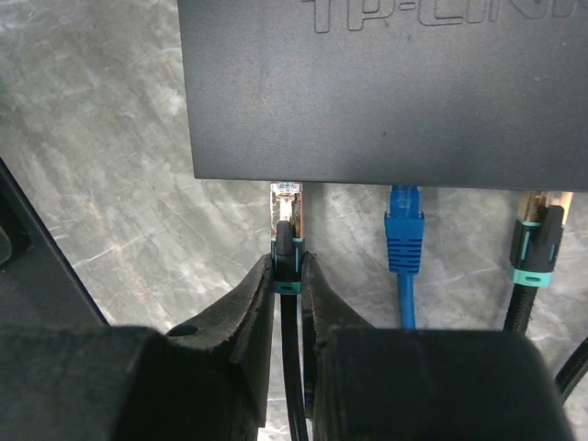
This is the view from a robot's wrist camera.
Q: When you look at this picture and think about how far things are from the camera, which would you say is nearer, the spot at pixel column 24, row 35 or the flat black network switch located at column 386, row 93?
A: flat black network switch located at column 386, row 93
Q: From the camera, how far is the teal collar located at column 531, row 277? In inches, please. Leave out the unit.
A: 4.8
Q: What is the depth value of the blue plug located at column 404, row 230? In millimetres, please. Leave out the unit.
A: 126
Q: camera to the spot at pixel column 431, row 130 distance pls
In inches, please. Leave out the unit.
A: 4.0
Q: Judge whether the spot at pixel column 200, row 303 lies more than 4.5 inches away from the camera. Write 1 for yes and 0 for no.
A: 1
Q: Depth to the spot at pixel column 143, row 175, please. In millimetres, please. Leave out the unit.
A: 163
